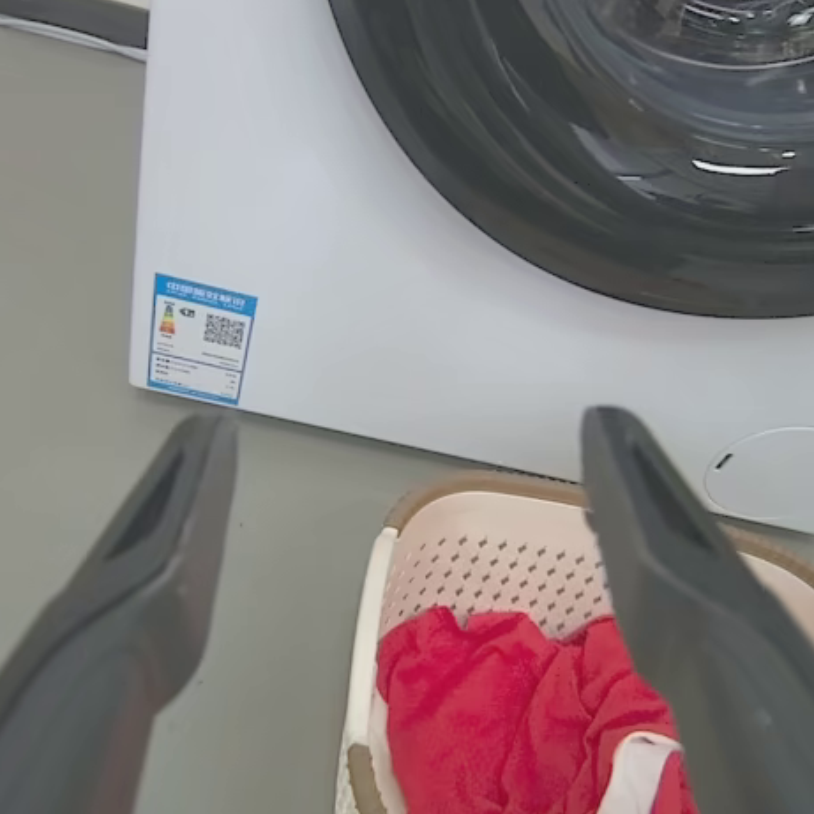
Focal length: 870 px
Width of the blue-bordered label please. (in centimeters) 7.7 centimetres
